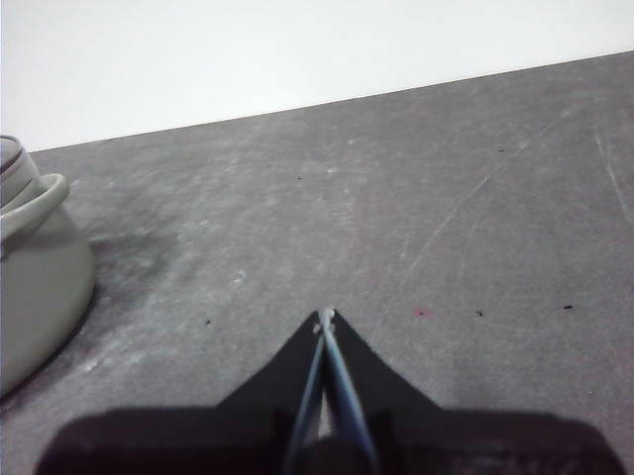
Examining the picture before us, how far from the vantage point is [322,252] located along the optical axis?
386mm

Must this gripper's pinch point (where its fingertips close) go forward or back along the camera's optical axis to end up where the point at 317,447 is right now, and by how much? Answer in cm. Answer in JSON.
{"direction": "back", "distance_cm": 5.0}

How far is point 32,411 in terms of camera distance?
29.9 centimetres

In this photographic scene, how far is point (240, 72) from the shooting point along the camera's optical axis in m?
0.762

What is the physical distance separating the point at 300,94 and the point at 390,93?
6.04 inches

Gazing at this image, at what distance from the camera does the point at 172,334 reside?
33.5 cm

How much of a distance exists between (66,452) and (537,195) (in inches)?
15.95

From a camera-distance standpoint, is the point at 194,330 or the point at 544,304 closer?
the point at 544,304

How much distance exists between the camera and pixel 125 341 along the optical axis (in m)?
0.339

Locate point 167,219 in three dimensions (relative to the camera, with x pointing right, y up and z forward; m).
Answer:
(-0.177, 0.019, 0.505)

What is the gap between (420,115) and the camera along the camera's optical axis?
61.9 centimetres

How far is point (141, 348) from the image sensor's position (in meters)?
0.329

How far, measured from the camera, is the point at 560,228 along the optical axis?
34.4 cm

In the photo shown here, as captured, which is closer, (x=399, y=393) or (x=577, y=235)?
(x=399, y=393)

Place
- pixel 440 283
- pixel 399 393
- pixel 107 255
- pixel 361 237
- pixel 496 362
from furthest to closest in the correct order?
pixel 107 255 > pixel 361 237 > pixel 440 283 > pixel 496 362 > pixel 399 393

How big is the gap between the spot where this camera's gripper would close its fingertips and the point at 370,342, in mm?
163

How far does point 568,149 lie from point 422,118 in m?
0.210

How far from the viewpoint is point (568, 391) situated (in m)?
0.232

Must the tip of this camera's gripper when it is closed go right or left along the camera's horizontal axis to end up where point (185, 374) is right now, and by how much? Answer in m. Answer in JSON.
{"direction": "left", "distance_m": 0.093}

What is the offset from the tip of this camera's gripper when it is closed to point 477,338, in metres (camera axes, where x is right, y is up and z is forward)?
(0.093, -0.037, 0.139)

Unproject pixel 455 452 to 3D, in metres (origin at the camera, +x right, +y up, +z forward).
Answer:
(0.015, -0.025, 0.053)

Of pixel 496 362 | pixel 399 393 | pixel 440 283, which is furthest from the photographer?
pixel 440 283

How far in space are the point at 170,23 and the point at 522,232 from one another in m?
0.657

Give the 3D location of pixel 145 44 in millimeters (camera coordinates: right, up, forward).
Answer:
(-303, 325, 758)

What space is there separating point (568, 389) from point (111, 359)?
29.6cm

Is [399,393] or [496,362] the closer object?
[399,393]

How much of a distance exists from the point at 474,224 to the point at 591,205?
92 millimetres
